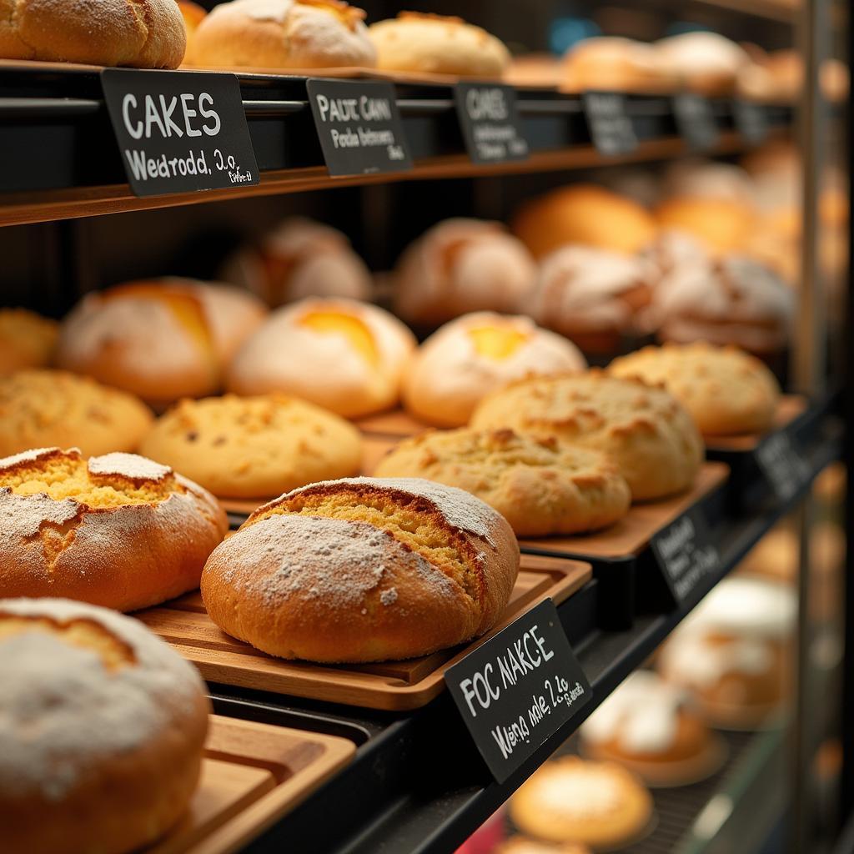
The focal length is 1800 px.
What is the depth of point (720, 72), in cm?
200.0
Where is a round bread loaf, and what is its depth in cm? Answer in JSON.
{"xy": [363, 572], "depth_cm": 91.5}
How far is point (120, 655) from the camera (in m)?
0.753
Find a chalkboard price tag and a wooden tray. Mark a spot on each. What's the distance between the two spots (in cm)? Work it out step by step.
Chalkboard price tag: pixel (519, 689), depth: about 95.0 cm
Wooden tray: pixel (348, 678), depth: about 91.3 cm
Gap in the image plane: about 8.9 cm
Depth gap = 95.0 - 91.3 = 3.7 cm
Straight-line distance = sqrt(gap in the image plane^2 + depth gap^2) = sqrt(8.9^2 + 3.7^2) = 9.6 cm
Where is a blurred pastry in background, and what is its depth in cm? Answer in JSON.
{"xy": [326, 356], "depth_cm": 146.3}
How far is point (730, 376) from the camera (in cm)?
150.1
